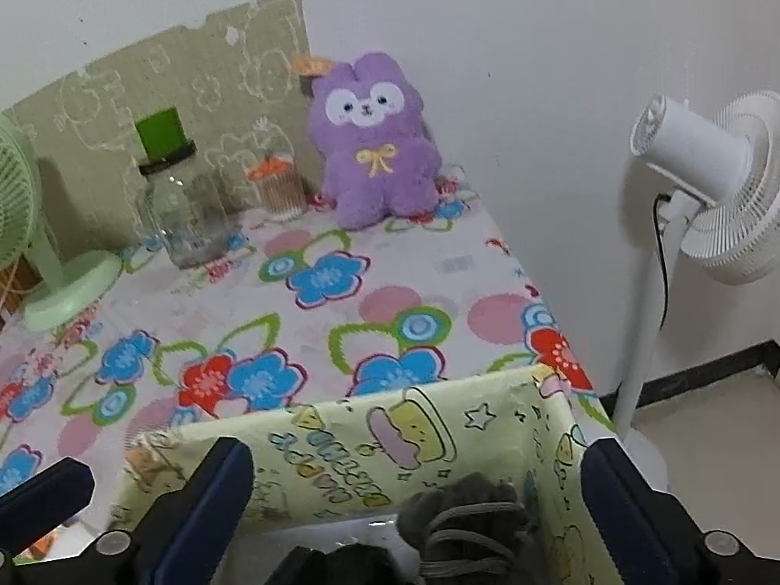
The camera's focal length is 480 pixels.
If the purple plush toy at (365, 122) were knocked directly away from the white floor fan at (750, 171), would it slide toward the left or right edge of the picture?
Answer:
left
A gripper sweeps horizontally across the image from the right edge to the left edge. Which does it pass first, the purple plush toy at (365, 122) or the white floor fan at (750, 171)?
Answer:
the white floor fan
